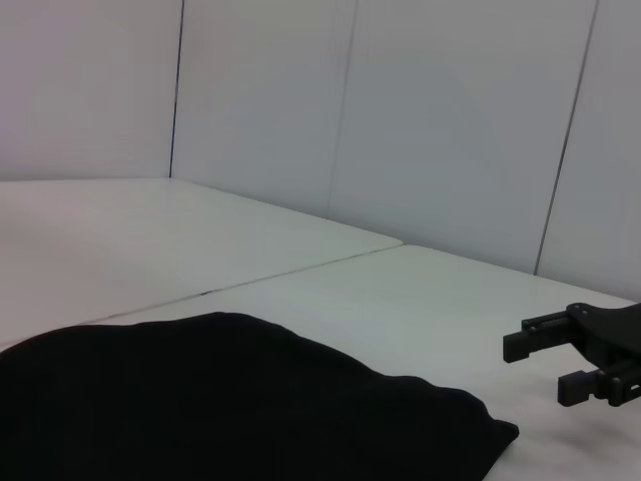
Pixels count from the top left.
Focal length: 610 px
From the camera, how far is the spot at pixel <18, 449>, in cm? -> 32.6 centimetres from the camera.
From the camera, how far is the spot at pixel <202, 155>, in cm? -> 117.3 centimetres from the camera.
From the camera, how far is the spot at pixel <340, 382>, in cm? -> 44.1 centimetres from the camera.
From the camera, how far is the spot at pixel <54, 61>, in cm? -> 100.2 centimetres from the camera.
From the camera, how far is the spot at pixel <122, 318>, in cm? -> 52.0 centimetres from the camera.
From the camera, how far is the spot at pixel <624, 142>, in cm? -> 79.2 centimetres from the camera.
